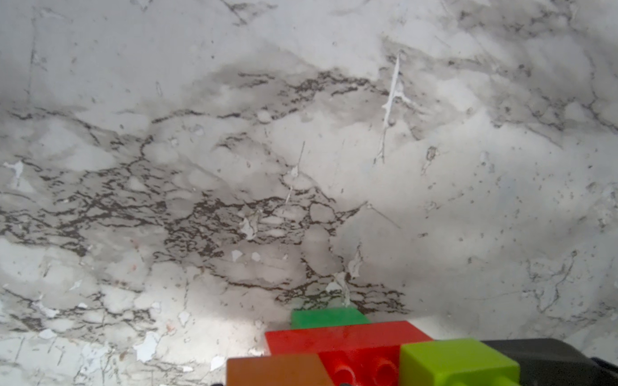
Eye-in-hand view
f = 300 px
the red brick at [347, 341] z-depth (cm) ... 11
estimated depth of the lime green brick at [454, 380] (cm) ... 9
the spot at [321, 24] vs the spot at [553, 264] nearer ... spot at [321, 24]
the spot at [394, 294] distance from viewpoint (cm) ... 15
